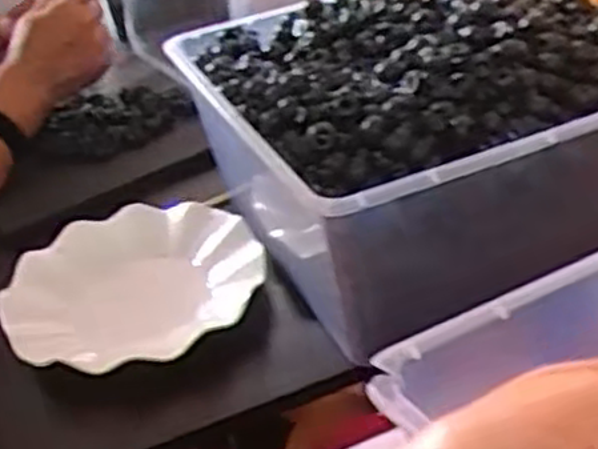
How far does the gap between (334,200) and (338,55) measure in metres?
0.191

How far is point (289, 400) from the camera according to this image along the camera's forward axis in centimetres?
57.1

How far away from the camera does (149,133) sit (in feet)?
2.739

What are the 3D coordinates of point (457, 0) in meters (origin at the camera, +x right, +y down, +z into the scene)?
(0.112, -0.158, 0.650)

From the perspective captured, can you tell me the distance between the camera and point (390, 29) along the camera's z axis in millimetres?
658

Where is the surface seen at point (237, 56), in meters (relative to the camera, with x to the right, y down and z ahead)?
(-0.044, -0.120, 0.662)

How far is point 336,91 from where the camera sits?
0.579 m

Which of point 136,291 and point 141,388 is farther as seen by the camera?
point 136,291

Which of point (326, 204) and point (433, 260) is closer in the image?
point (326, 204)

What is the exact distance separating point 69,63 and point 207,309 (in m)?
0.268

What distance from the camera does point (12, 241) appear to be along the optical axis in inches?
29.43

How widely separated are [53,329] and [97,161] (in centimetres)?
22.2

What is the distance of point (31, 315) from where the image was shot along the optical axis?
0.649 metres

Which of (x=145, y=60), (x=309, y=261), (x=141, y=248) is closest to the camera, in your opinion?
(x=309, y=261)

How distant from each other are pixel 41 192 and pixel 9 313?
0.164 m

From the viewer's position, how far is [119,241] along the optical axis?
0.714m

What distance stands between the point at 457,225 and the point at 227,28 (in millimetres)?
270

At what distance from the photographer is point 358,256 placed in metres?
0.536

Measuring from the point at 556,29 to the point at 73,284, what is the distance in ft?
1.250

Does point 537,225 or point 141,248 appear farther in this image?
point 141,248

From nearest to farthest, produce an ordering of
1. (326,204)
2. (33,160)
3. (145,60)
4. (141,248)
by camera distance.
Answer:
1. (326,204)
2. (141,248)
3. (33,160)
4. (145,60)

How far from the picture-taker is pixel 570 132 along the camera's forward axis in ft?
1.737

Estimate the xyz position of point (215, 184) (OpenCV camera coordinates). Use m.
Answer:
(-0.070, -0.034, 0.782)
